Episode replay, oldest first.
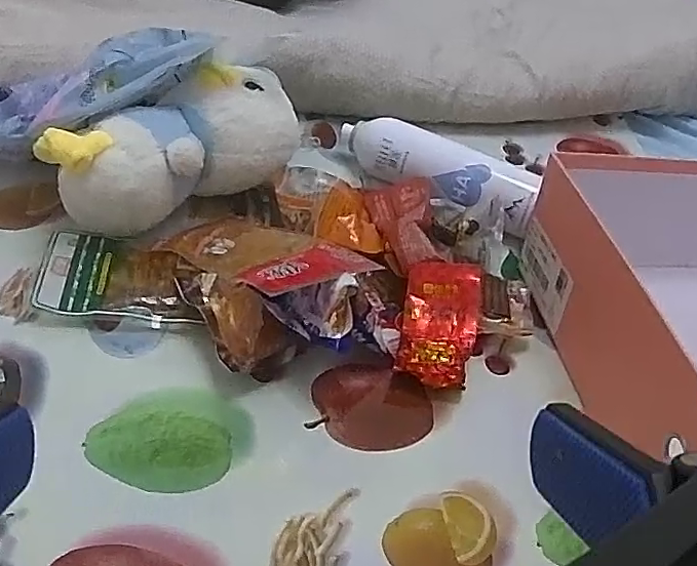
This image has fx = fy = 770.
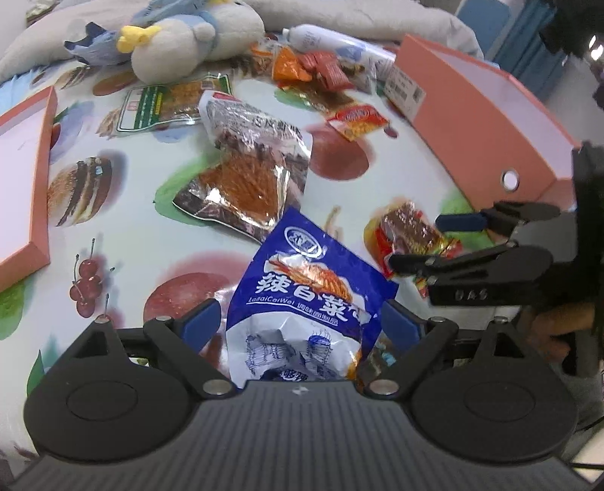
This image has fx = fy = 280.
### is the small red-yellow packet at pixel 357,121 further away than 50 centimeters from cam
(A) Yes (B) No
B

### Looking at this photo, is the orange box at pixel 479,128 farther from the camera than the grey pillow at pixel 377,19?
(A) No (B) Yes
A

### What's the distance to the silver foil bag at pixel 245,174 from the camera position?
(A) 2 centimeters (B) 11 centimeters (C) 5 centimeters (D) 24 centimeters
D

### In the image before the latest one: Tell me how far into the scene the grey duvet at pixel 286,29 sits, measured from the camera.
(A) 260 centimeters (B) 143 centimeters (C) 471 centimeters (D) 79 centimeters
D

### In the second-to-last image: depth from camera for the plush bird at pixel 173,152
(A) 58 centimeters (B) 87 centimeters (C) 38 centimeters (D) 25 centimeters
A

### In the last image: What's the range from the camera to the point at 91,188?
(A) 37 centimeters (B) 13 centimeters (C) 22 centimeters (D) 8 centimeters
C

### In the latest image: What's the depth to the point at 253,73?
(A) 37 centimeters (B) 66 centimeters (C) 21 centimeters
A

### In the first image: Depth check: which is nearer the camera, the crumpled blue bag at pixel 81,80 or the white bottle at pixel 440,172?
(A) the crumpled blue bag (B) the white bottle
A

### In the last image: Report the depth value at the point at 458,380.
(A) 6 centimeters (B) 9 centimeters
A

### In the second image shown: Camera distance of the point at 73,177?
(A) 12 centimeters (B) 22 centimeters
B

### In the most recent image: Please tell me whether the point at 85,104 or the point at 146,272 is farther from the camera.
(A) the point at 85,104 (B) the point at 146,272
A

